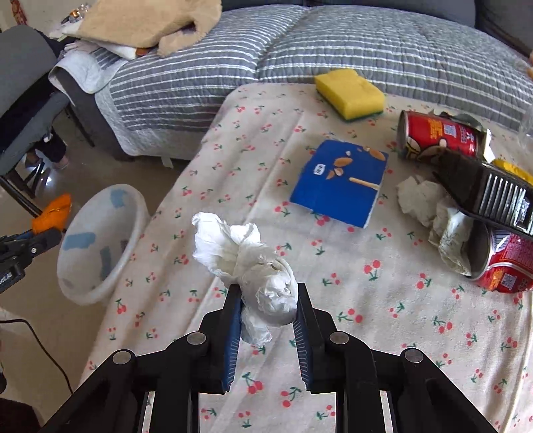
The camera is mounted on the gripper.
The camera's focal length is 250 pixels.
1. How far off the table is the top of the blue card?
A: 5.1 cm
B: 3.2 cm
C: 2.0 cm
C
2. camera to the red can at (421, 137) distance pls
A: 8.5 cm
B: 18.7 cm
B
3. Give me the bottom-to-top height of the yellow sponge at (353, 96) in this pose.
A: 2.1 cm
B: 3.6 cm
B
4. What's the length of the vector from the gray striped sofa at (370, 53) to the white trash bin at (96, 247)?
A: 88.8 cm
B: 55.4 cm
B
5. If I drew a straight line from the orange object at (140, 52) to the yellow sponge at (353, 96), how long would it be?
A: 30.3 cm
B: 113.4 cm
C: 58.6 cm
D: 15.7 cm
C
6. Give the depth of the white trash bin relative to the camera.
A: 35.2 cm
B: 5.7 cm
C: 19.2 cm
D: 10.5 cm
A
